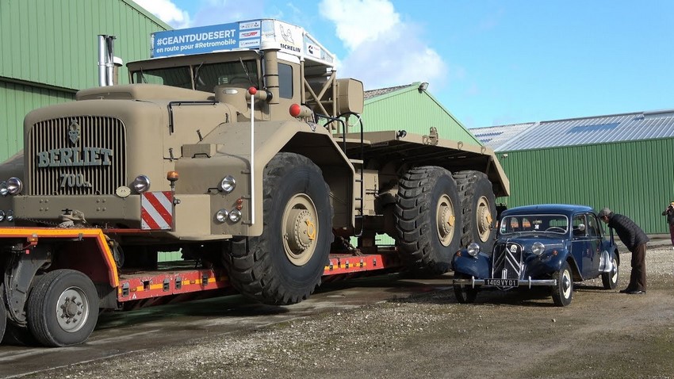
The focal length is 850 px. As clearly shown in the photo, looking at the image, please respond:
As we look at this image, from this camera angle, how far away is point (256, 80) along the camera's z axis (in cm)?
990

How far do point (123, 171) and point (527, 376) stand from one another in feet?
13.8

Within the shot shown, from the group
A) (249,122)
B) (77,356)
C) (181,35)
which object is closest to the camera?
(77,356)

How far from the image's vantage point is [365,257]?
11.6 meters

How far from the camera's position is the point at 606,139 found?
35.8 meters

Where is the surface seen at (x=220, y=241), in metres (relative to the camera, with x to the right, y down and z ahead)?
(-1.20, 0.53, 8.73)

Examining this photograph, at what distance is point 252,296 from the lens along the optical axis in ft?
28.8

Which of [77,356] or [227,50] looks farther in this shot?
[227,50]

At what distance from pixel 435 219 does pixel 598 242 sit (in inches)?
90.6

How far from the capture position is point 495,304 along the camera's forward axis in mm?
10555

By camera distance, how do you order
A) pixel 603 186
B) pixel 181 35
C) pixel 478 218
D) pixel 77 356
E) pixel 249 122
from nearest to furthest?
pixel 77 356
pixel 249 122
pixel 181 35
pixel 478 218
pixel 603 186

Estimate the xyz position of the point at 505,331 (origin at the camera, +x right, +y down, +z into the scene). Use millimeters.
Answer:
(1619, 1368, 8148)

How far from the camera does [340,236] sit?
12023mm

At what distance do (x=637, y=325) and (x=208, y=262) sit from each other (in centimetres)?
443

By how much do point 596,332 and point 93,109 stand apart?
17.3 ft

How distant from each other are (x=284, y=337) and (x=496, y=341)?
1.93 meters

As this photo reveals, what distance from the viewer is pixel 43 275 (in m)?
7.66

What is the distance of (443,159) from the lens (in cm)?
1428

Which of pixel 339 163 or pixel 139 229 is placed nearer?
pixel 139 229

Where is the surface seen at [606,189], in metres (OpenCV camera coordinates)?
(10.96, -0.02, 34.53)

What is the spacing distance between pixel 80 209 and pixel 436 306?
4394mm

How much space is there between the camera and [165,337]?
8.37 m
